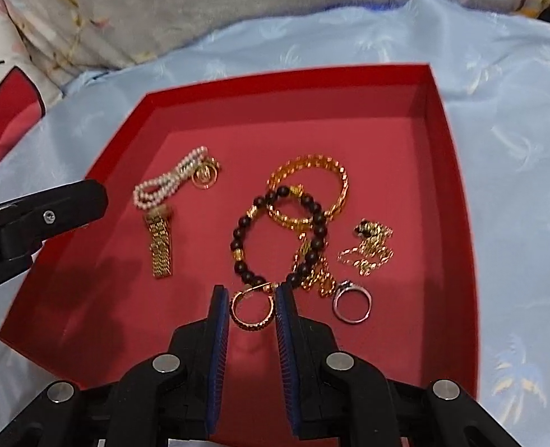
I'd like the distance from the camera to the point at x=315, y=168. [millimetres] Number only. 240
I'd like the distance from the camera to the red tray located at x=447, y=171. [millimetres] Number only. 171
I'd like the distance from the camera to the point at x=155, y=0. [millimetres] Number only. 361
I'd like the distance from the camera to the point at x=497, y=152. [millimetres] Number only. 206
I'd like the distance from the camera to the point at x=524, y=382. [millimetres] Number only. 124
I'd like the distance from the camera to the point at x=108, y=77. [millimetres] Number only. 450
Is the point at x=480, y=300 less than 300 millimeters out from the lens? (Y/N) Y
